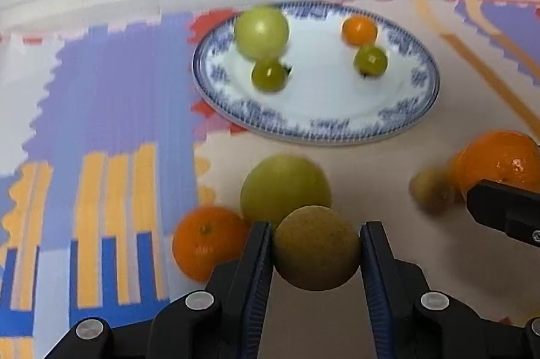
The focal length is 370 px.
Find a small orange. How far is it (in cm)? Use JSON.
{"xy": [208, 242], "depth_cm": 16.5}
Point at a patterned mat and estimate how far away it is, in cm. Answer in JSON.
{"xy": [103, 114], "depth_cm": 26.8}
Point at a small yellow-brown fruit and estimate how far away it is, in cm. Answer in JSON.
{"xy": [315, 248], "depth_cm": 10.7}
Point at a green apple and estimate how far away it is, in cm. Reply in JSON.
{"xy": [285, 190], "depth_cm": 18.2}
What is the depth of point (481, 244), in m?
0.211
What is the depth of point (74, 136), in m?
0.248
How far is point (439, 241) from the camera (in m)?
0.212
